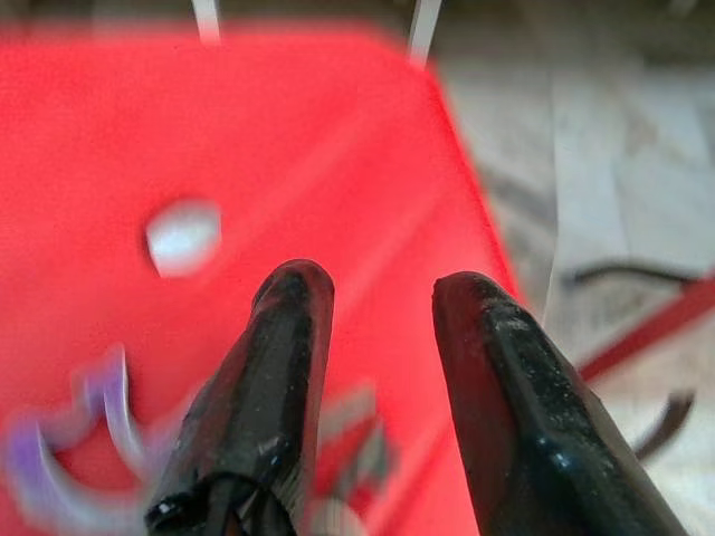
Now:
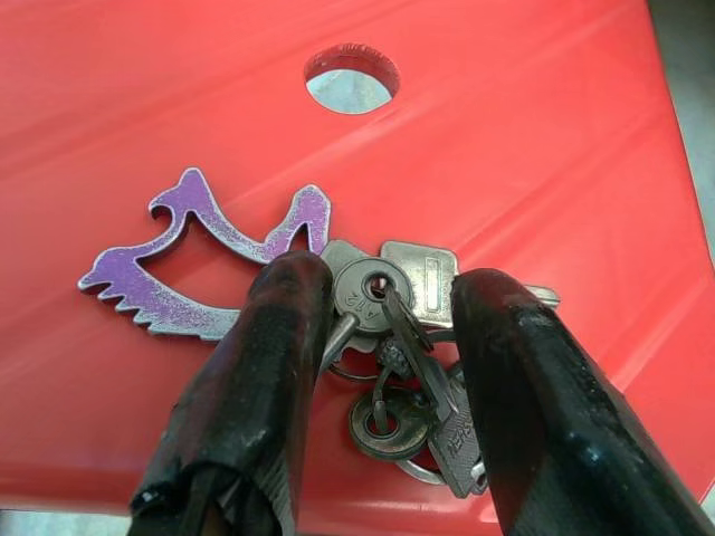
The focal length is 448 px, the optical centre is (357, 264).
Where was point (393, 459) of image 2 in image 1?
out of view
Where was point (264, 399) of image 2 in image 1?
on the gripper
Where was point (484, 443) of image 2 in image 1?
on the gripper
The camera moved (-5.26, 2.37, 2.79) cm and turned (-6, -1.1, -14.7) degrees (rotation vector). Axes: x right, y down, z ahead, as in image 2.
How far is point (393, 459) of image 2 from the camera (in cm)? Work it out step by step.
Same point in image 1: out of view, so can't triangulate
Depth ≈ 9.9 cm
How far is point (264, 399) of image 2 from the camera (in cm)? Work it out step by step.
Same point in image 1: it moves with the camera, so can't triangulate
Depth ≈ 5.7 cm
